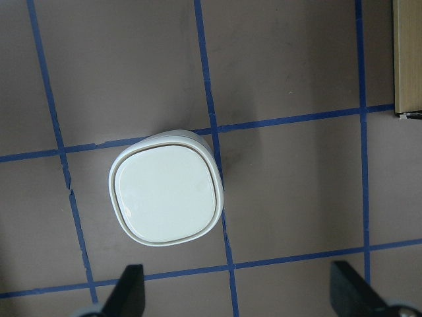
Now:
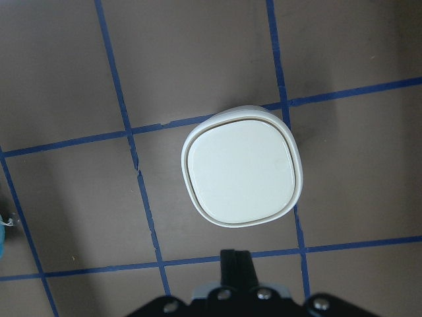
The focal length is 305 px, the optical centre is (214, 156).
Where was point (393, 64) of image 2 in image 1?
[308, 99]
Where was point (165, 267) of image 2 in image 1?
[96, 288]
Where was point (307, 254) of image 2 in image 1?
[235, 270]
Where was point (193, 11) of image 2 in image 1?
[130, 39]
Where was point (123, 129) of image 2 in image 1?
[56, 148]
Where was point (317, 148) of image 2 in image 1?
[244, 171]
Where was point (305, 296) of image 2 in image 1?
[234, 312]
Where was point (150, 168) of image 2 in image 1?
[82, 187]
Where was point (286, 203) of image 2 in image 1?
[207, 222]
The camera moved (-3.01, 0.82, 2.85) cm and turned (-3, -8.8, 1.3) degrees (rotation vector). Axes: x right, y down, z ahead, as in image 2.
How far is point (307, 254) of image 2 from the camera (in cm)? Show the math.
Match in image 1: (235, 270)
Lens distortion: small
Corrected for the turn = (235, 270) rotated by (3, 8.8, -1.3) degrees = (285, 253)
Shift in x = 285 − 307 = -22 px
Pixels from centre = 285 − 214 = 71 px
Depth = (focal length × move right − pixels from centre × move ahead) / shift = (305 × (-3.01) − 71 × 2.85) / (-22) = (-918.05 − 202.35) / (-22) = -1120.4 / (-22) = 50.9 cm
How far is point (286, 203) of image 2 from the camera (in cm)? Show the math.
Match in image 1: (207, 222)
Lens distortion: small
Corrected for the turn = (207, 222) rotated by (3, 8.8, -1.3) degrees = (255, 206)
Shift in x = 255 − 286 = -31 px
Pixels from centre = 255 − 214 = 41 px
Depth = (focal length × move right − pixels from centre × move ahead) / shift = (305 × (-3.01) − 41 × 2.85) / (-31) = (-918.05 − 116.85) / (-31) = -1034.9 / (-31) = 33.4 cm
